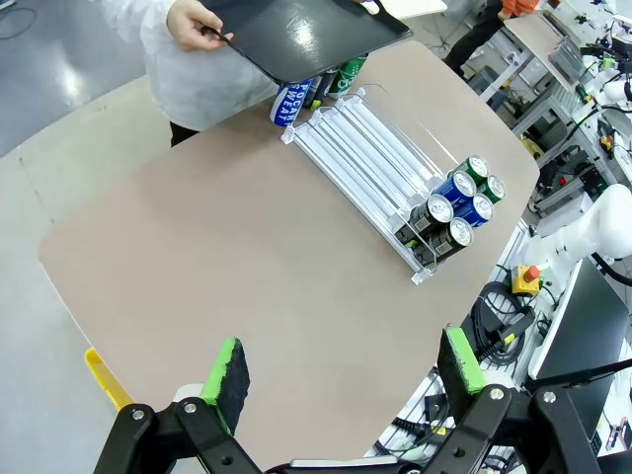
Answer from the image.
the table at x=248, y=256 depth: 55.6 cm.
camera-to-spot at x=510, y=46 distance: 296.0 cm.
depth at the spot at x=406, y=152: 75.9 cm.
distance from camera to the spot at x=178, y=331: 47.8 cm.
